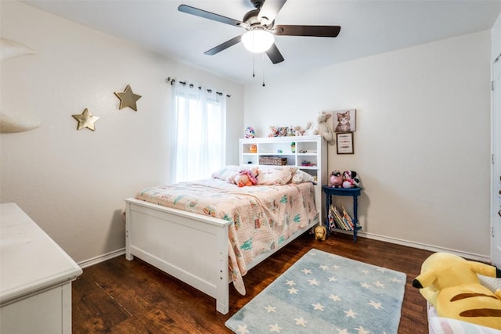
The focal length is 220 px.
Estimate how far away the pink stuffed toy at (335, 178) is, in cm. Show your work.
Edge pixels: (336, 170), (336, 187)
Real size ≈ 24.4 cm
Size in the image = 187 - 170 = 17 px
Depth = focal length · real size / size in the image = 220 · 24.4 / 17 = 315.8 cm
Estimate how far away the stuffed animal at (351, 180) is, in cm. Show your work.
Edge pixels: (342, 179), (359, 179)
Real size ≈ 23.7 cm
Size in the image = 359 - 342 = 17 px
Depth = focal length · real size / size in the image = 220 · 23.7 / 17 = 306.7 cm
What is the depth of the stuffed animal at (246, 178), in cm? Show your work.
Edge pixels: (234, 178), (257, 178)
Real size ≈ 29.9 cm
Size in the image = 257 - 234 = 23 px
Depth = focal length · real size / size in the image = 220 · 29.9 / 23 = 286.0 cm
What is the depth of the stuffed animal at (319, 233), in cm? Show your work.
Edge pixels: (320, 225), (320, 240)
Real size ≈ 21.4 cm
Size in the image = 240 - 225 = 15 px
Depth = focal length · real size / size in the image = 220 · 21.4 / 15 = 313.9 cm
